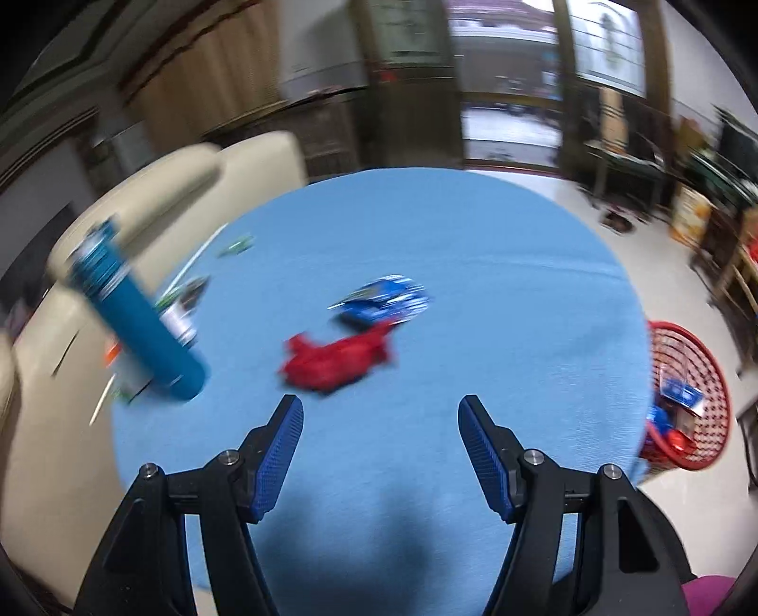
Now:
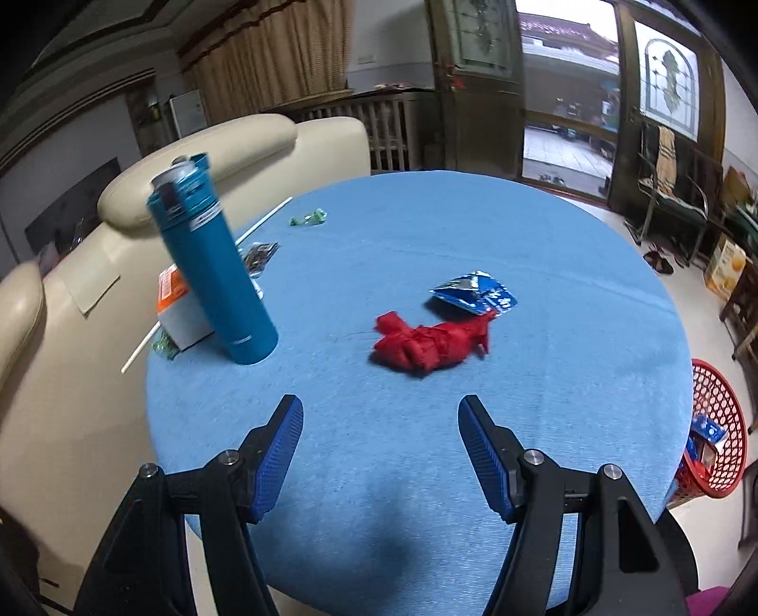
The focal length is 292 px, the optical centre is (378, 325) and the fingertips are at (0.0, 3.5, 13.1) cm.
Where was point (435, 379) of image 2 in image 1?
[340, 396]
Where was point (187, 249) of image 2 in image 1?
[107, 312]
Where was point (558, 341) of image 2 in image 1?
[478, 334]
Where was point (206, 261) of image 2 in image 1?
[125, 319]
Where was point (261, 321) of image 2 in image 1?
[186, 361]
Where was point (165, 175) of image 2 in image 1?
[76, 251]
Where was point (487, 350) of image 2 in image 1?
[392, 358]
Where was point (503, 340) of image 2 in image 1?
[417, 343]
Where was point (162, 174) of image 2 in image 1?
[75, 250]
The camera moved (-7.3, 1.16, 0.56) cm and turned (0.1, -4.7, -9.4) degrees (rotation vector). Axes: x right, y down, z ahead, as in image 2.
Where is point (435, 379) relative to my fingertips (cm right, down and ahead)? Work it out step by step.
Same point in image 1: (340, 396)
Lens distortion: small
With the camera's turn undone = (340, 396) rotated by (-0.1, 4.7, 9.4) degrees = (353, 391)
Shift in x = 353 - 435 = -82 px
Pixels from centre = 353 - 378 = -25 px
Depth = (focal length * move right - pixels from centre * move ahead) / shift = (292 * (-7.3) - (-25) * 0.56) / (-82) = (-2131.6 - (-14)) / (-82) = -2117.6 / (-82) = 25.8 cm
Right of the camera ~ 5.2 cm
Down from the camera ~ 4.9 cm
Offset = (right, down, depth) - fingertips = (5.2, 4.9, 25.8) - (0.0, 3.5, 13.1) = (5.2, 1.4, 12.7) cm
Between the fingers? no
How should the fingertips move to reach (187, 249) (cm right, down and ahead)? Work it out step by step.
Same point in image 1: (107, 312)
Lens distortion: too large to triangulate
Depth by eye ~ 20.2 cm
Right of the camera ~ -16.1 cm
Down from the camera ~ -6.4 cm
Offset = (right, down, depth) - fingertips = (-16.1, -6.4, 20.2) - (0.0, 3.5, 13.1) = (-16.1, -9.9, 7.1) cm
Between the fingers? no
